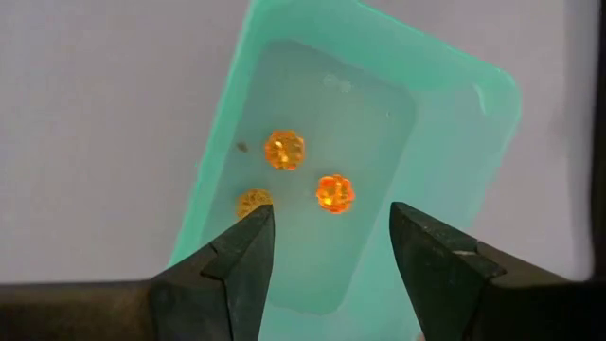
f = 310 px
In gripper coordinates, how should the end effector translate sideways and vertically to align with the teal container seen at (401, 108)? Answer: 0.052 m right, then 0.024 m up
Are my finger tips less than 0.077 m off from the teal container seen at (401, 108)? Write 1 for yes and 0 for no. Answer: 0
